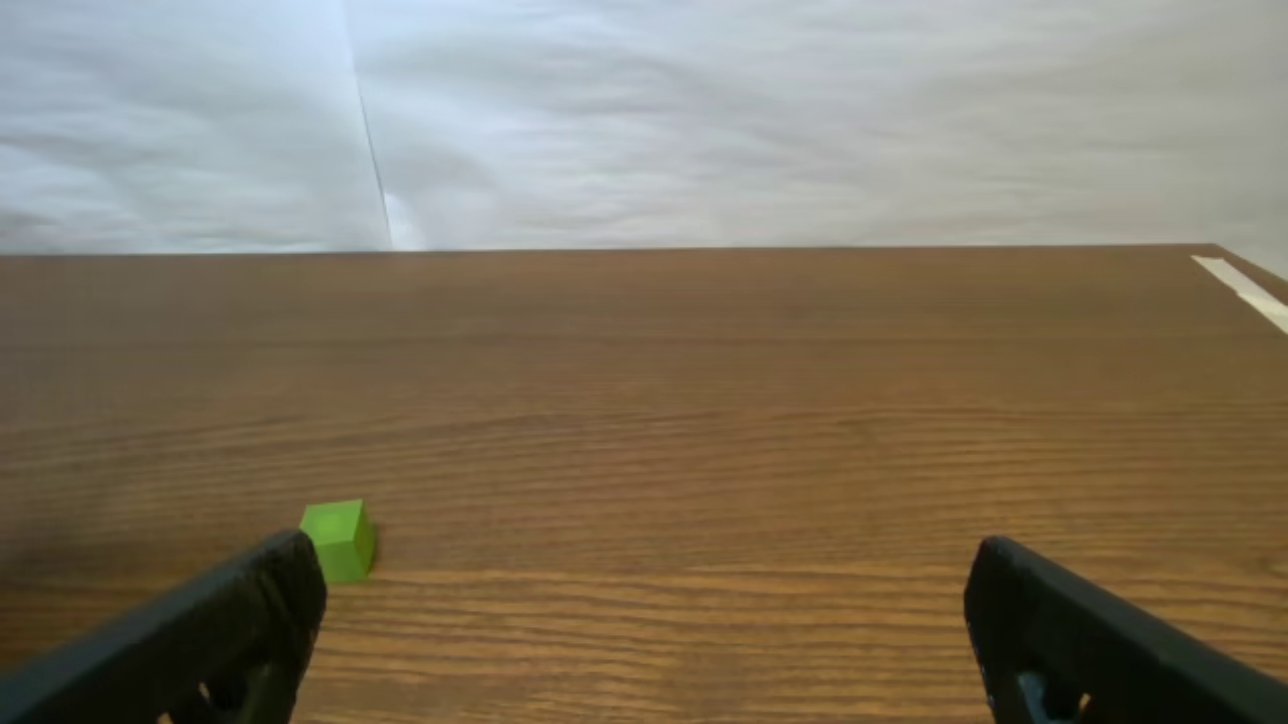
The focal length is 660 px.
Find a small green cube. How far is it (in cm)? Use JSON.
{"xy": [337, 525], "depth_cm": 29.9}
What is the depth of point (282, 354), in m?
0.47
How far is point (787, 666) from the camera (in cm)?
26.7
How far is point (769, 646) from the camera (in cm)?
27.5
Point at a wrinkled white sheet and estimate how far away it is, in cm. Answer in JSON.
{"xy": [186, 147], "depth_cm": 57.5}
